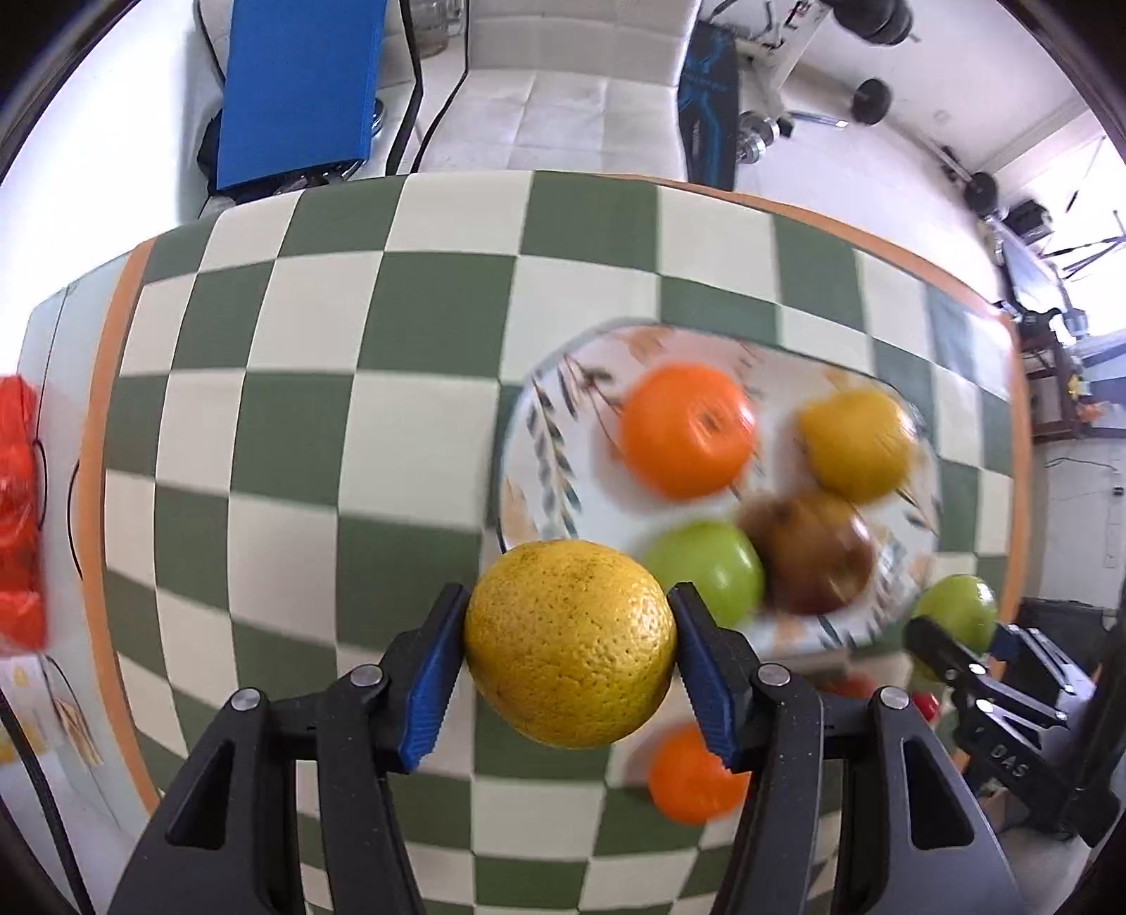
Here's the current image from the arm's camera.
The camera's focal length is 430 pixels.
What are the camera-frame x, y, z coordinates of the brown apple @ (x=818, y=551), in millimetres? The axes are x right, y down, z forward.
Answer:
(108, 31, 160)
